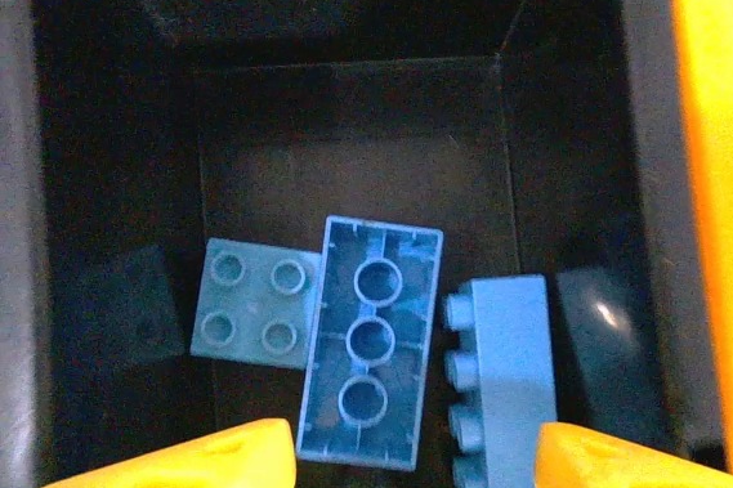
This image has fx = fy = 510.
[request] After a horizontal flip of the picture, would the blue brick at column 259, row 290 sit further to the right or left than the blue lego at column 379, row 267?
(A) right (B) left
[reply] (A)
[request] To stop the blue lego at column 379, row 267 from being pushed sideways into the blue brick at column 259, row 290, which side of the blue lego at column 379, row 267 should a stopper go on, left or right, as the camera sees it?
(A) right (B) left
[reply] (B)
